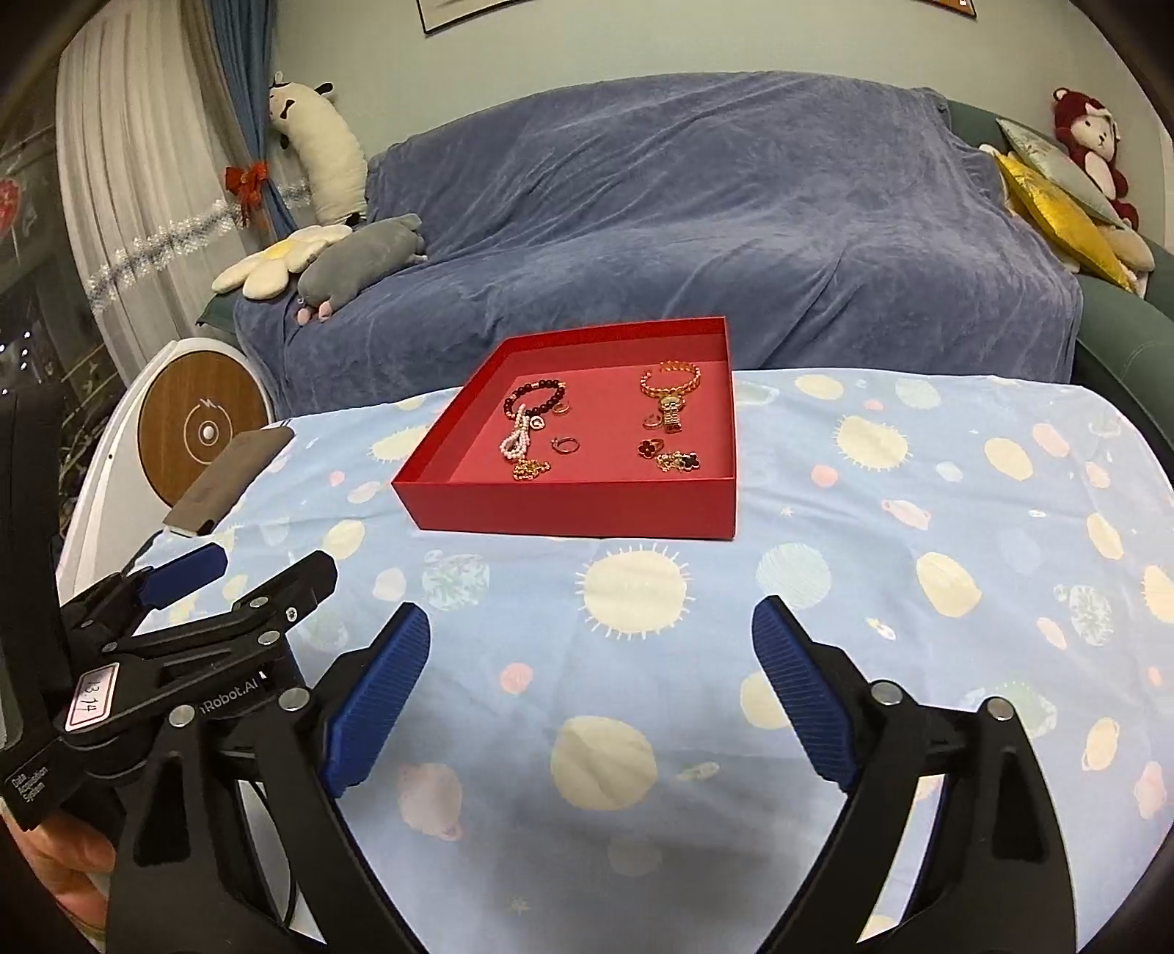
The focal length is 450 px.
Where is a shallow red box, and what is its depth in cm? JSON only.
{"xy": [573, 514], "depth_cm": 28.5}
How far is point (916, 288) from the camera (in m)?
0.631
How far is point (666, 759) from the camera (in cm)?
17.9
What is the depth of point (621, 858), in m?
0.145
